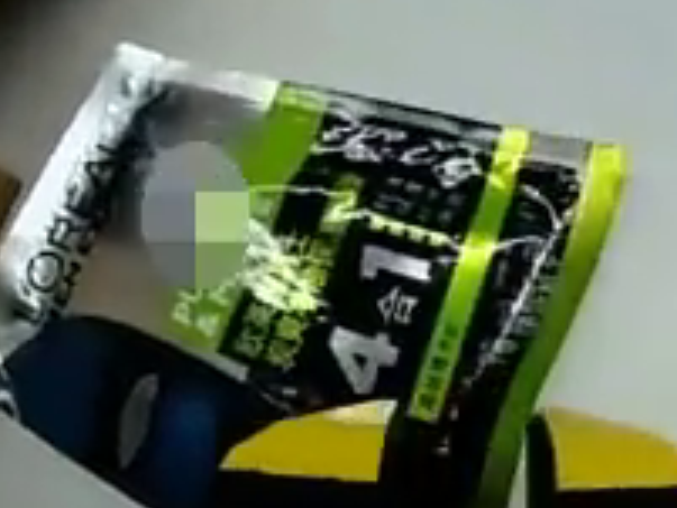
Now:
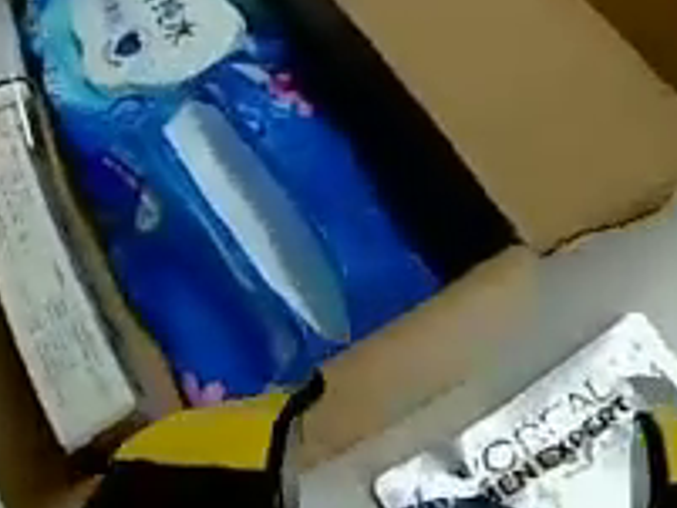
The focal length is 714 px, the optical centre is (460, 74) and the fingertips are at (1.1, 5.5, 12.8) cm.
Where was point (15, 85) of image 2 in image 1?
out of view
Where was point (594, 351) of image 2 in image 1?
[96, 112]
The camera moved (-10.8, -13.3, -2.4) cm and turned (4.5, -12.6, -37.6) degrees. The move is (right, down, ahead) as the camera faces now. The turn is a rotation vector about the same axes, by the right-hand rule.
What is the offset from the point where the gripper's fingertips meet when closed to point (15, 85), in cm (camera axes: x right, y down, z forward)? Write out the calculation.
In image 1: out of view, so can't triangulate
Estimated depth ≈ 27.6 cm
Right of the camera ≈ -20.0 cm
Down from the camera ≈ 0.5 cm
Offset = (right, down, depth) − fingertips = (-20.0, 0.5, 27.6) − (1.1, 5.5, 12.8) = (-21.1, -5.0, 14.8) cm
Between the fingers? no
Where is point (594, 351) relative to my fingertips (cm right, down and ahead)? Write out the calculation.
In image 1: (96, 112)
Lens distortion: too large to triangulate
Estimated depth ≈ 24.7 cm
Right of the camera ≈ 5.0 cm
Down from the camera ≈ 10.3 cm
Offset = (right, down, depth) − fingertips = (5.0, 10.3, 24.7) − (1.1, 5.5, 12.8) = (3.9, 4.8, 11.9) cm
Between the fingers? no
